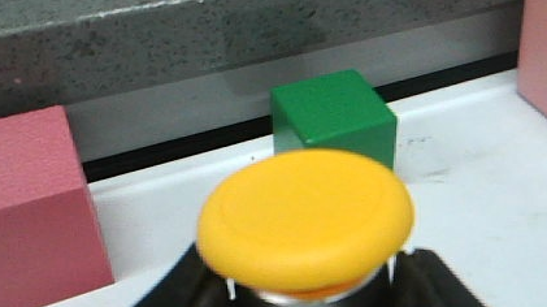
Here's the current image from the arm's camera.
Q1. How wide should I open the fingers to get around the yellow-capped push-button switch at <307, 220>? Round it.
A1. approx. 3 cm

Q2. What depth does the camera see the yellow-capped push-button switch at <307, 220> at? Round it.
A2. approx. 10 cm

